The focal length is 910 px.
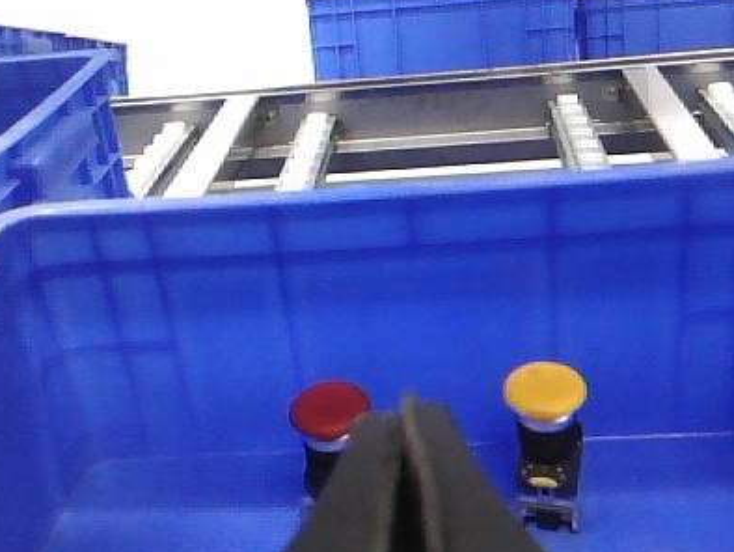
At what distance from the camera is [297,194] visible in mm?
449

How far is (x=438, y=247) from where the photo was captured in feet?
1.480

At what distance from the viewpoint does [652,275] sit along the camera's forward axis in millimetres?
450

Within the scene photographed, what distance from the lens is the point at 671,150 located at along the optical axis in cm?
81.7

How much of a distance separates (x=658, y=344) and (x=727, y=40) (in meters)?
1.292

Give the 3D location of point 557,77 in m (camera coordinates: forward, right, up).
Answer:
(1.035, 0.220, 0.228)

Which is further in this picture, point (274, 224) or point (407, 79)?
point (407, 79)

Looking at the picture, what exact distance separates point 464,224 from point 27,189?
0.300 m

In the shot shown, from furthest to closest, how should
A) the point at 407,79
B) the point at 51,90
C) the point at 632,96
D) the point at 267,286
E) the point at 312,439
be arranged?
the point at 407,79 > the point at 632,96 > the point at 51,90 > the point at 267,286 > the point at 312,439

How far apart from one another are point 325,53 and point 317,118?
1.154 feet

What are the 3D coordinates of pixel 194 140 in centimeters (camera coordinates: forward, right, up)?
(107.2, -20.2, 15.9)

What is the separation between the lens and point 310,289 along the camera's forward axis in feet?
1.540

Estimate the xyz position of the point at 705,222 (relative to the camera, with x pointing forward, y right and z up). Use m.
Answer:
(0.435, 0.163, 0.026)

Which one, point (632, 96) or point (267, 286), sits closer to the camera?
point (267, 286)

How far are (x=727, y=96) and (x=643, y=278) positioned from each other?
623 millimetres

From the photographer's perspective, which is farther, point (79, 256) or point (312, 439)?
point (79, 256)

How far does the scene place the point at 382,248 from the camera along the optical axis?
1.489 ft

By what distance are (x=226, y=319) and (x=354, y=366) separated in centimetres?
7.2

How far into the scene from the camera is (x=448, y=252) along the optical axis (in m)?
0.452

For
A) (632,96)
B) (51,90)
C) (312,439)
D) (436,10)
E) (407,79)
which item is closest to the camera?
(312,439)

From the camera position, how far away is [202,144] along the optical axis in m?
0.947

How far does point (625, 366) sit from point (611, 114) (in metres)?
0.627

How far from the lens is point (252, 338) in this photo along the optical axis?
1.600 feet
